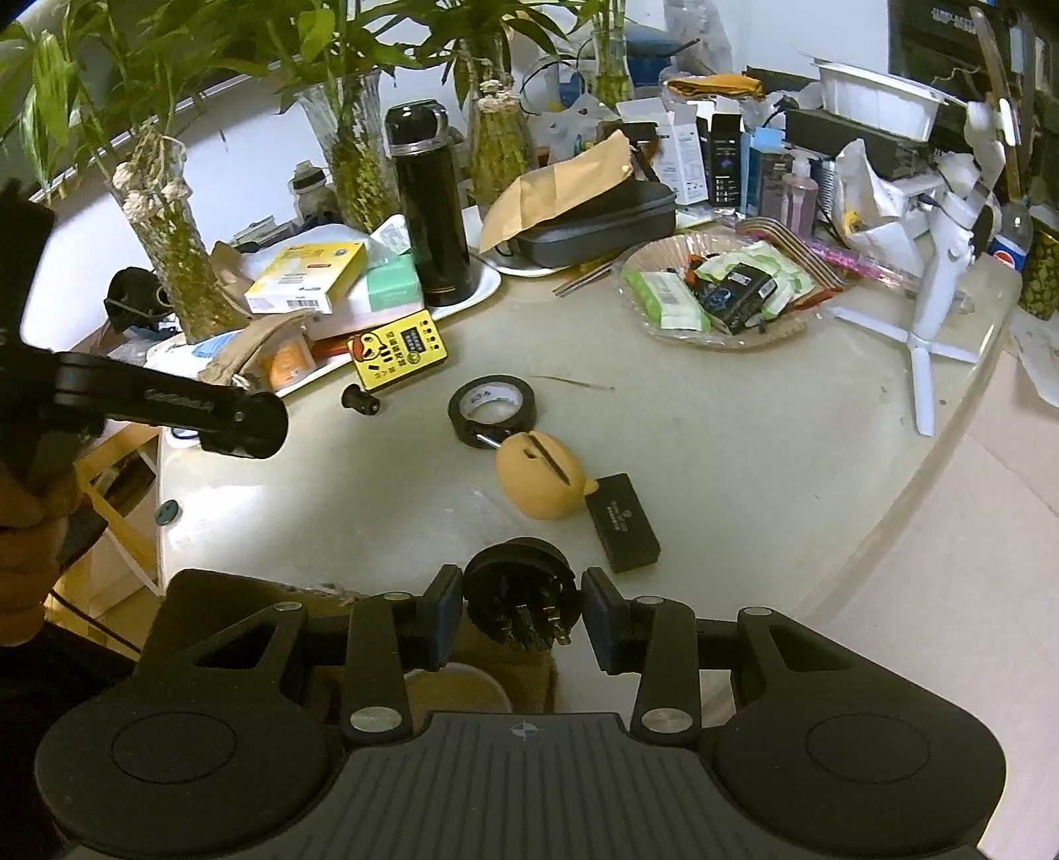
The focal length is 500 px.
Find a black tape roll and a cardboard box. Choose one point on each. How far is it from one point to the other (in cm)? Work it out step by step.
Black tape roll: pixel (490, 389), depth ≈ 42.4 cm
Cardboard box: pixel (306, 276), depth ≈ 46.4 cm
Gap across the image ≈ 24.2 cm
Depth gap = 46.4 - 42.4 = 4.0 cm
Straight-line distance = √(gap across the image² + depth gap²) = √(24.2² + 4.0²) = 24.5 cm
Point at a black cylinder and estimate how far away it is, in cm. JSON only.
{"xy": [417, 126], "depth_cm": 40.1}
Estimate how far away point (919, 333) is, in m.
0.375
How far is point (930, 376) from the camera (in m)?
0.363
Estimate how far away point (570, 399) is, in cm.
42.5
